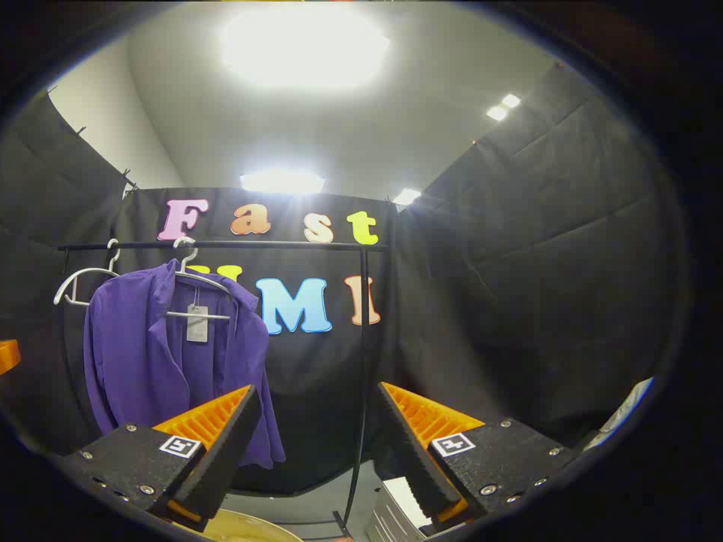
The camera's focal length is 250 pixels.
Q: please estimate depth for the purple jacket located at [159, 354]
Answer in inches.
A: around 12.3 inches
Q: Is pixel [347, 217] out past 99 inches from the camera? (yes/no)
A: no
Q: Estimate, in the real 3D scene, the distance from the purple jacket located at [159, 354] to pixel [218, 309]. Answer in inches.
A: around 7.8 inches
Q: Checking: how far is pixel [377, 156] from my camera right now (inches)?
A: around 107.2 inches
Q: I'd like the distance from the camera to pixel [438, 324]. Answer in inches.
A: around 40.1 inches
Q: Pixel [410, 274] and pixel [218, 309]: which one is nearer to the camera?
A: pixel [218, 309]
